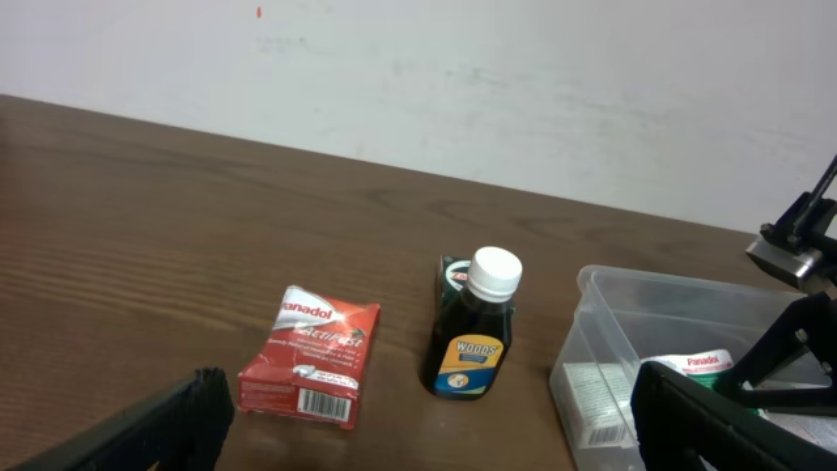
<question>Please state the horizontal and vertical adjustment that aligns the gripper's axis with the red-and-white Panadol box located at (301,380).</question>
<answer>6.9 cm to the left / 11.0 cm down</answer>
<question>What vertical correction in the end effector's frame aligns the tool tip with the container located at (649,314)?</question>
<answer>11.6 cm down</answer>
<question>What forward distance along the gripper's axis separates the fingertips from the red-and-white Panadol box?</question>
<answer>11.3 cm</answer>
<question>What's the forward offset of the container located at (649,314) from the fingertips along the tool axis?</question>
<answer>18.3 cm</answer>
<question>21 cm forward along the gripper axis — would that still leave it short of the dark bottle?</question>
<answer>no</answer>
